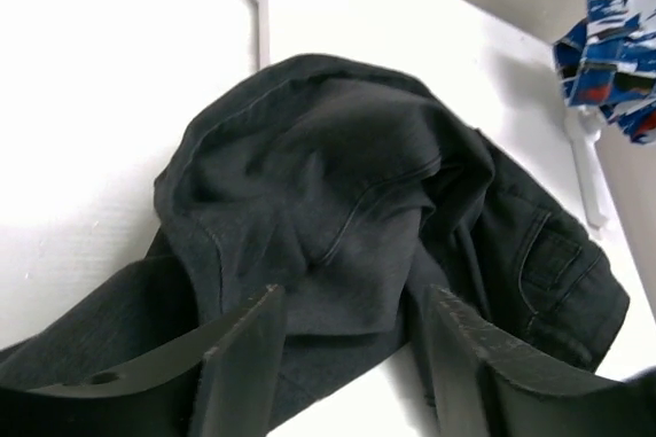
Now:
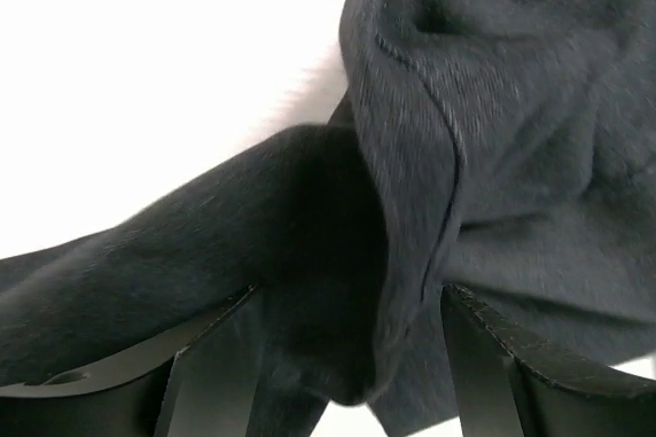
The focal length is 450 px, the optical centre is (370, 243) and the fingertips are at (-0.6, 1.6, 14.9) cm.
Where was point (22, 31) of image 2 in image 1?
out of view
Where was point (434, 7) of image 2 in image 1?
[203, 187]
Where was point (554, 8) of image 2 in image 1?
[268, 179]
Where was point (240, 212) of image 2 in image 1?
[116, 315]
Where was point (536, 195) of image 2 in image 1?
[280, 275]
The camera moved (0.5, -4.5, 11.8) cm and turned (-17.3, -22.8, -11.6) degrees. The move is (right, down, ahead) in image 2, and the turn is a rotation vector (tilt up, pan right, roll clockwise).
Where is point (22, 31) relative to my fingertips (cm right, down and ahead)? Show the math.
Match in image 1: out of view, so can't triangulate
Depth ≈ 15.9 cm
Right of the camera ≈ -12.4 cm
Down from the camera ≈ -7.6 cm
Offset = (right, down, depth) - fingertips = (-12.4, -7.6, 15.9) - (-0.6, 1.6, 14.9) = (-11.8, -9.2, 1.0) cm
Would the fingertips close on that exact spot? no
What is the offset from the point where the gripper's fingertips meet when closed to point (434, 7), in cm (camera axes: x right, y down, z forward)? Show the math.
Match in image 1: (203, 187)
Lens distortion: small, but the point shifts too little to triangulate reliably
Depth ≈ 14.9 cm
Right of the camera = (x - centre x) * depth / focal length = (434 - 370) * 14.9 / 450 = 2.1 cm
Down from the camera = (y - centre y) * depth / focal length = (7 - 243) * 14.9 / 450 = -7.8 cm
Offset = (right, down, depth) - fingertips = (2.1, -7.8, 14.9) - (-0.6, 1.6, 14.9) = (2.7, -9.4, 0.0) cm
Would the fingertips close on that exact spot? no
